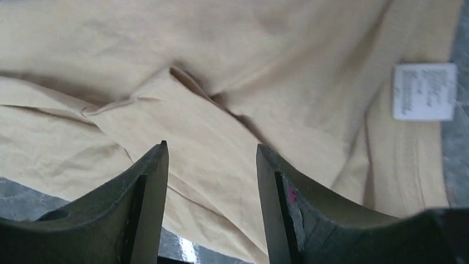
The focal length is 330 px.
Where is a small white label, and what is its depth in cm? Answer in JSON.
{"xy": [423, 87], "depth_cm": 17.4}
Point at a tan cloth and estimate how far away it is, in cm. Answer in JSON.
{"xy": [71, 81], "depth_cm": 28.1}
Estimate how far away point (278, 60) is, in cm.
19.8
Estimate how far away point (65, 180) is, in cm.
33.7
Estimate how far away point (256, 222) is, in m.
0.247
